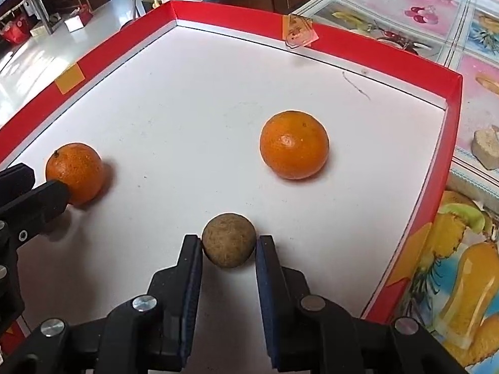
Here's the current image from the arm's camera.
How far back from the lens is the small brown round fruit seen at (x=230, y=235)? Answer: about 11.6 cm
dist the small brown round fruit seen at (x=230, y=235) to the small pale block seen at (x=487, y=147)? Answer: about 16.1 cm
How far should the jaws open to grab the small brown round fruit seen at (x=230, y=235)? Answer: about 2.1 cm
